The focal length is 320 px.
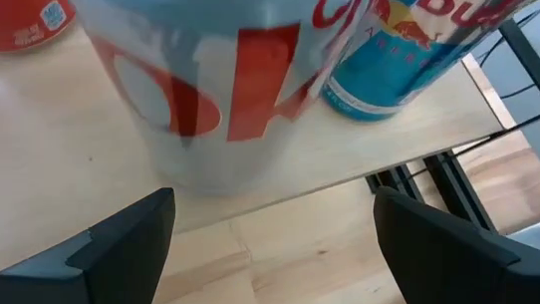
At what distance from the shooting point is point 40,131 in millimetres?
143

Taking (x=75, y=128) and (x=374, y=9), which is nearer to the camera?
(x=374, y=9)

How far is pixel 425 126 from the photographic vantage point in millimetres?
182

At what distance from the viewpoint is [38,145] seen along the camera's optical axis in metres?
0.141

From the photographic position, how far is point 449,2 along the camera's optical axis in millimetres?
101

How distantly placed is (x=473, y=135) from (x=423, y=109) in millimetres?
32

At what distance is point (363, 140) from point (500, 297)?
111 millimetres

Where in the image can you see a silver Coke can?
(221, 82)

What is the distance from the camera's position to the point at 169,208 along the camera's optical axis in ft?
0.324

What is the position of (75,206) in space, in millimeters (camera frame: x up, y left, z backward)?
(-24, 85, -136)

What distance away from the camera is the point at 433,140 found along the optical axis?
181mm

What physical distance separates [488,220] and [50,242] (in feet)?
1.152

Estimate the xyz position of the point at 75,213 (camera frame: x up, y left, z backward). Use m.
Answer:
(-0.027, 0.084, -0.135)

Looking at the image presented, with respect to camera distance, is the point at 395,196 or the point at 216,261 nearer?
the point at 395,196

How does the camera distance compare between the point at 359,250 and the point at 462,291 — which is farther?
the point at 359,250

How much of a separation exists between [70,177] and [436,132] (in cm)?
18.7

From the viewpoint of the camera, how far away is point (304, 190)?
0.158m

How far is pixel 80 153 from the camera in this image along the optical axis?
143 millimetres
